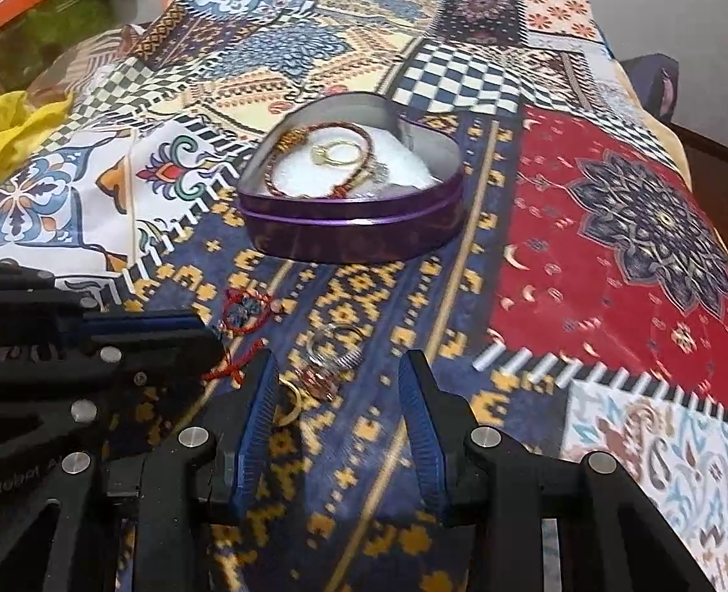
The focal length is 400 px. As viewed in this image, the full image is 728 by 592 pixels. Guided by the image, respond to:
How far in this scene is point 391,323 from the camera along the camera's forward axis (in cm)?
15.0

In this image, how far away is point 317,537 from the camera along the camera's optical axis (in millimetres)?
105

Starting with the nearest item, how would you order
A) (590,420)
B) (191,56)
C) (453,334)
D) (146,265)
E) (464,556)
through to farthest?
(464,556) < (590,420) < (453,334) < (146,265) < (191,56)

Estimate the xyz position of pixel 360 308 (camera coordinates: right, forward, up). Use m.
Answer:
(-0.001, 0.156, -0.005)

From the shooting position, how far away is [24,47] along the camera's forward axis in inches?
33.94

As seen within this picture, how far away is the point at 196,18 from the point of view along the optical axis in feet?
1.41

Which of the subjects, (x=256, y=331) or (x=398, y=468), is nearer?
(x=398, y=468)

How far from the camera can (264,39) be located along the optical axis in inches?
11.90

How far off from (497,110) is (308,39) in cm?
16.9

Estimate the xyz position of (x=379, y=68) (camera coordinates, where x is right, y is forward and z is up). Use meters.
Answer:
(0.014, 0.259, 0.167)

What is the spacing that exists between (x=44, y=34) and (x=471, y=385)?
1.73m

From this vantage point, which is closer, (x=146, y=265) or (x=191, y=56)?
(x=146, y=265)

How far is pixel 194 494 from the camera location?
0.07 metres

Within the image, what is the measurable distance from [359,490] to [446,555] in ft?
0.11

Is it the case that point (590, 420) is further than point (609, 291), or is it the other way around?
point (609, 291)

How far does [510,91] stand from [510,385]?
22.5 centimetres

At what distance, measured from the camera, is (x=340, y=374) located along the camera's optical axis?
140mm

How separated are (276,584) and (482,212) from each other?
0.578 feet

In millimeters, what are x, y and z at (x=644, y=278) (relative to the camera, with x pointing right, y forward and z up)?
(130, 150, 5)

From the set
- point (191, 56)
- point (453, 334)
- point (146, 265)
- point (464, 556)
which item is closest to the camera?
point (464, 556)

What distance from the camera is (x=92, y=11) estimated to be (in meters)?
1.03

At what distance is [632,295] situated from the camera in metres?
0.14

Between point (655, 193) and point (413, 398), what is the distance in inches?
7.90
